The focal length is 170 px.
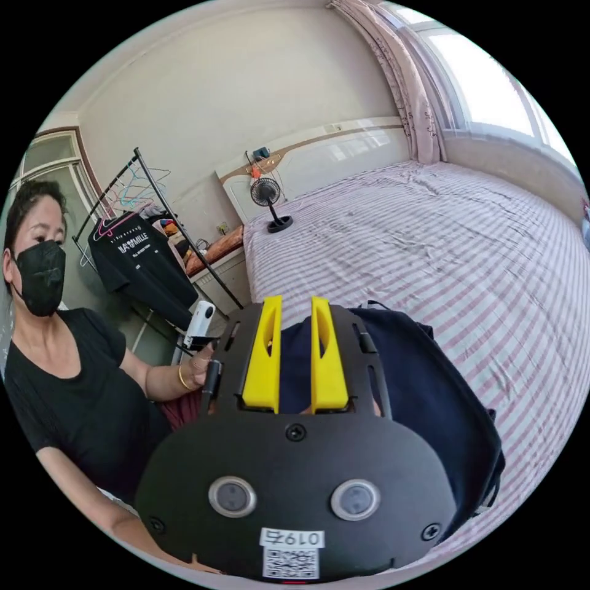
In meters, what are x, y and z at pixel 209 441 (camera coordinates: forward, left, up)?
(0.039, 0.028, -0.045)

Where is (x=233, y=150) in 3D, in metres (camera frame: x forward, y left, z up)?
(1.184, 0.597, 1.387)

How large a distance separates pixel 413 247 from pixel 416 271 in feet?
0.438

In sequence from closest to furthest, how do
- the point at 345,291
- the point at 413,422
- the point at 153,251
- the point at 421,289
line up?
1. the point at 413,422
2. the point at 421,289
3. the point at 345,291
4. the point at 153,251

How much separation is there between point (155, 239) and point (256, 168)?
1040 mm

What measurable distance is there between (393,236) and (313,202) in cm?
85.3

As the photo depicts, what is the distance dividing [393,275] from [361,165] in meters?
1.652

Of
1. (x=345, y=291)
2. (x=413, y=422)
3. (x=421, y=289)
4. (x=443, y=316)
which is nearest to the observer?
(x=413, y=422)

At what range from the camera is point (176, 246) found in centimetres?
126.0

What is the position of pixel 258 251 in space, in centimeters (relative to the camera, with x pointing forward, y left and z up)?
(94.7, 22.1, 27.1)

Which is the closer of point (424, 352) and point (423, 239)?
point (424, 352)

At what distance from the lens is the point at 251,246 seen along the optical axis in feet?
3.577

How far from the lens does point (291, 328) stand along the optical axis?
41.4 cm

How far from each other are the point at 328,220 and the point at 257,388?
99.8 cm

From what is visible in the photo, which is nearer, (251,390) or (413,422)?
(251,390)

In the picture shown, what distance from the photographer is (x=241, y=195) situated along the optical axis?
1376mm

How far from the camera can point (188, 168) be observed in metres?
1.181

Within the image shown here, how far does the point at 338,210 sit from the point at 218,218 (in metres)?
1.268

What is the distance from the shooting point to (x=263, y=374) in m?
0.069

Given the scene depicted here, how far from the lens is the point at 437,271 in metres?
0.400

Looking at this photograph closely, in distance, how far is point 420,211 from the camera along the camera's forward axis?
25.66 inches

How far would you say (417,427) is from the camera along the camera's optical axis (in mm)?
188
